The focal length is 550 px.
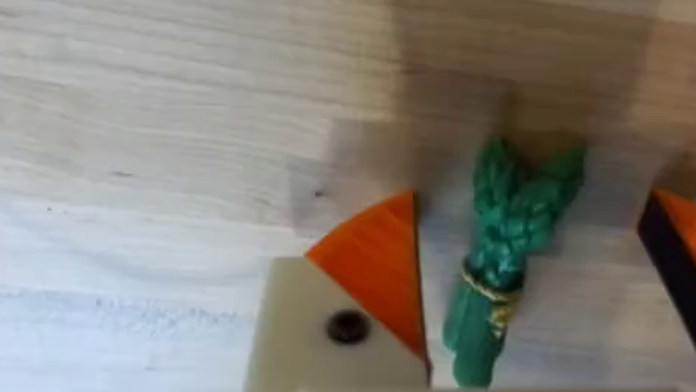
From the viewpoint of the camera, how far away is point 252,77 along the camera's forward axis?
178mm

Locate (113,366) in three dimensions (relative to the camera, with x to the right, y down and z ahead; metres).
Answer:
(-0.103, 0.075, 0.255)

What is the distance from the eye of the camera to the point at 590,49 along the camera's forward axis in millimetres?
163

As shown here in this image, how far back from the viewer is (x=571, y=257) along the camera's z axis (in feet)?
0.668

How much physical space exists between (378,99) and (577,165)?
0.066 metres

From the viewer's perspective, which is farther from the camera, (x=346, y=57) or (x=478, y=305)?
(x=478, y=305)

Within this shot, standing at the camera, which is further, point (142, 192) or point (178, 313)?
point (178, 313)

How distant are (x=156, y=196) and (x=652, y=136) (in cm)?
17.2

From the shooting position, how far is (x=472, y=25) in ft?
0.531

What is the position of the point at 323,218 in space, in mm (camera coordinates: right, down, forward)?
(-9, 8, 204)

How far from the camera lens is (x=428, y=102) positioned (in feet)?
0.578

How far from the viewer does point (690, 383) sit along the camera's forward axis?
0.235 m

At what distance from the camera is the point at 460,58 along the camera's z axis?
0.549ft

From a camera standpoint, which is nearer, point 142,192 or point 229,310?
point 142,192

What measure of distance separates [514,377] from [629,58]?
146mm

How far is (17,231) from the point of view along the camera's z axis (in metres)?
0.218

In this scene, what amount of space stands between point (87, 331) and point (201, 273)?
0.063 metres

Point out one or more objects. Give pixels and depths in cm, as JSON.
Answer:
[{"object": "wooden counter", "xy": [142, 99], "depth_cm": 18.5}]
